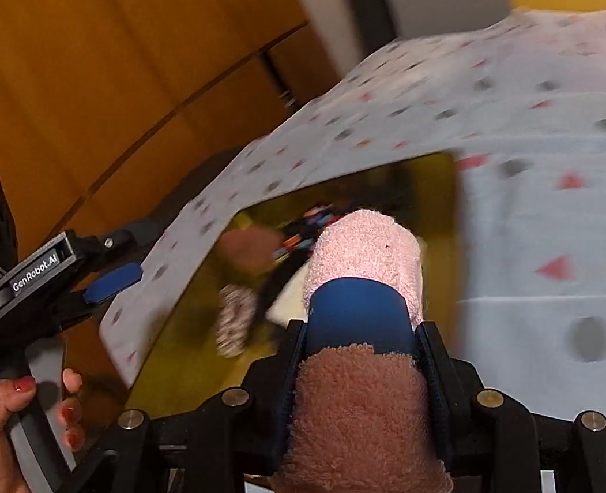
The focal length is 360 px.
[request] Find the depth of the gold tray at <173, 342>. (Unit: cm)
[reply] approximately 33.1 centimetres
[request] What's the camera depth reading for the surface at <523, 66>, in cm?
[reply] approximately 43.1 centimetres
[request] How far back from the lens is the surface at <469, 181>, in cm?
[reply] approximately 31.0 centimetres
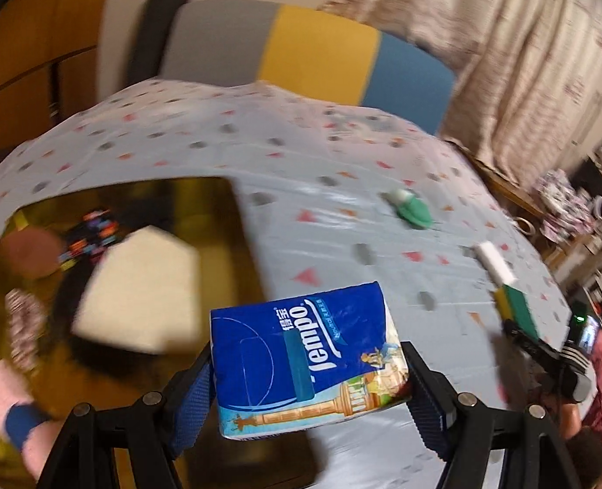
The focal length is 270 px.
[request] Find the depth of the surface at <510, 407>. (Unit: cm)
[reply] approximately 20.9 centimetres
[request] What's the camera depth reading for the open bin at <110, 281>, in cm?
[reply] approximately 16.3 centimetres
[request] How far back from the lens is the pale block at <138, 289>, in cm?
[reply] approximately 17.6 centimetres
